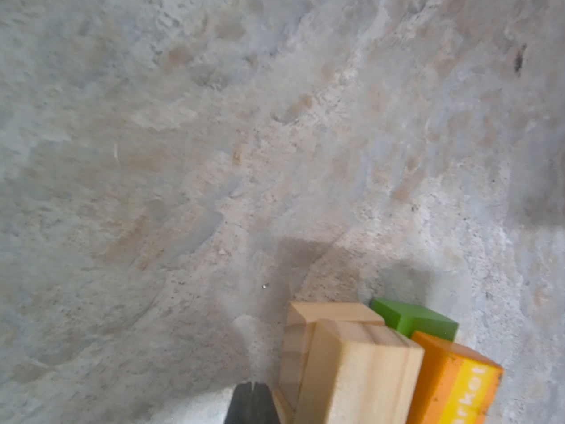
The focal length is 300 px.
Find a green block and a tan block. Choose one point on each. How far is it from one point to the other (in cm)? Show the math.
Green block: pixel (408, 317), depth: about 10.5 cm
Tan block: pixel (363, 364), depth: about 8.3 cm
Gap in the image plane: about 2.5 cm
Depth gap = 10.5 - 8.3 = 2.2 cm
Distance = sqrt(gap in the image plane^2 + depth gap^2) = sqrt(2.5^2 + 2.2^2) = 3.3 cm
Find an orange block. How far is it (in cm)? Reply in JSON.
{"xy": [458, 377], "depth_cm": 9.2}
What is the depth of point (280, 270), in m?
0.105
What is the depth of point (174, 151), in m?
0.089
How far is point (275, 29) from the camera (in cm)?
9.2
